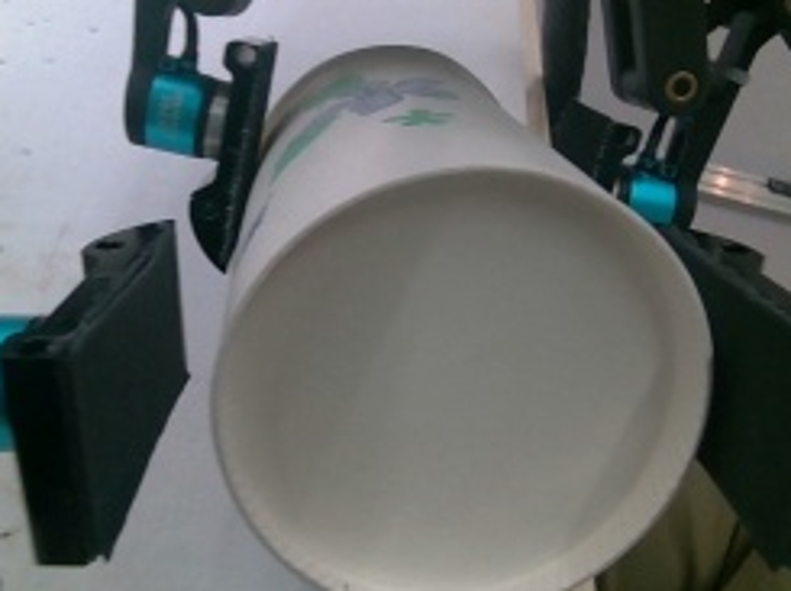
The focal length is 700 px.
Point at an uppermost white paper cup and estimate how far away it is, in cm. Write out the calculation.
Position in the image: (466, 363)
Endpoints: (269, 543), (583, 174)
Apparent size = √((583 − 269)² + (543 − 174)²) = 485 px
Real size ≈ 5.1 cm
Depth = focal length × real size ÷ apparent size = 700 × 5.1 ÷ 485 = 7.4 cm
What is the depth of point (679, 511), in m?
0.300
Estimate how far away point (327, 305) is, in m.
0.071
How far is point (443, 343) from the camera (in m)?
0.073
